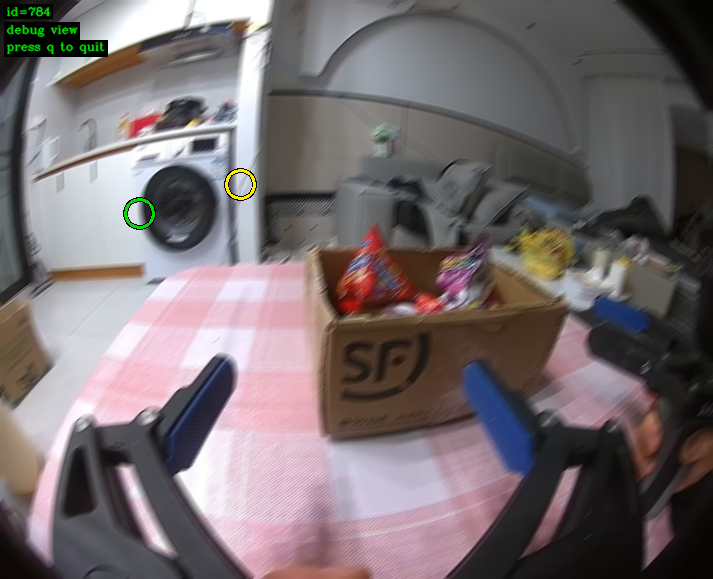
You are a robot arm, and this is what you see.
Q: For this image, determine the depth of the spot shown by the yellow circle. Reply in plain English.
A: The distance from the camera to the spot shown by the yellow circle is 1.55 m.
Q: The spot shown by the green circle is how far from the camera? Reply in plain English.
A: The spot shown by the green circle has a depth from the camera of 1.38 m.
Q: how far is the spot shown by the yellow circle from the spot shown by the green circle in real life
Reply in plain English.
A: In the real scene, the spot shown by the green circle and the spot shown by the yellow circle are separated by 0.74 m, point to point.
